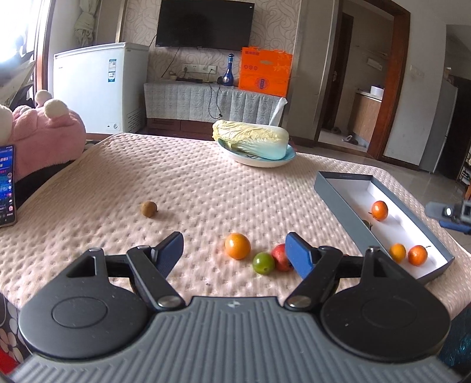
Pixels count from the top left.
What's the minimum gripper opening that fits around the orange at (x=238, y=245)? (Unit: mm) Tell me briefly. Close to 32 mm.
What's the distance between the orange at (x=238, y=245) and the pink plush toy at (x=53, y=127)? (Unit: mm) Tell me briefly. About 438 mm.
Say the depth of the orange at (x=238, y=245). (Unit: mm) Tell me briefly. Close to 261 mm.
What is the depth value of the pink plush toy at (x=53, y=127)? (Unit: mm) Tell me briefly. 332 mm, roughly.
